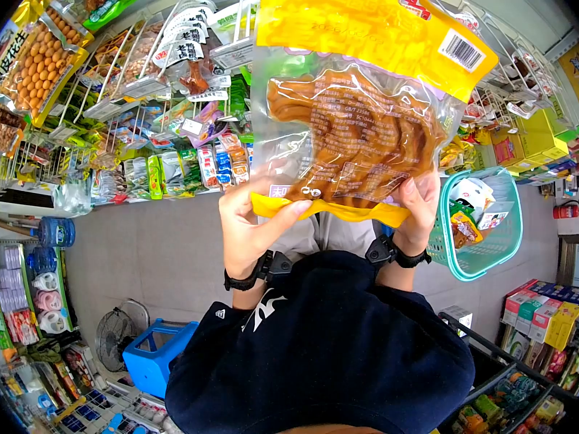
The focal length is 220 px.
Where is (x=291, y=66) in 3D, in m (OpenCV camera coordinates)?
(0.001, -0.088, 0.110)

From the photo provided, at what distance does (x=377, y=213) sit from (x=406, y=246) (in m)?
0.085

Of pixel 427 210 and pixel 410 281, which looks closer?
pixel 427 210

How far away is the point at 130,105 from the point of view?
572 mm

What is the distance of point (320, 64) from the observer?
0.361ft

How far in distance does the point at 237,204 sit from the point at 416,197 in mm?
167

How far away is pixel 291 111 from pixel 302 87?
1.9cm

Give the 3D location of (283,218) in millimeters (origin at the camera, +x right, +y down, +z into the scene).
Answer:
(-5, 2, 197)

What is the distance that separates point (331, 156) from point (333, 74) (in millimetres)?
63

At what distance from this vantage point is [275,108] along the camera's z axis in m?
0.132

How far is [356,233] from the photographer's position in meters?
0.592

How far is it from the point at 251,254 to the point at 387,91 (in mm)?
189

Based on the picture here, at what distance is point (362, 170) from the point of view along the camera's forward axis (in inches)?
6.53

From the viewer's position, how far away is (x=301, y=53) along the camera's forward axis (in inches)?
3.97

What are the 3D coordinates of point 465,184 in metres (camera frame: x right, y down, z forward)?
(0.506, -0.090, 0.488)

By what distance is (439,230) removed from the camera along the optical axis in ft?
1.783

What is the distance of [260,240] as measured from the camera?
0.210 m

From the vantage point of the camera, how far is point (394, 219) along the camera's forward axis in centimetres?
23.4

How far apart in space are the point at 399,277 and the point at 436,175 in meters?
0.215
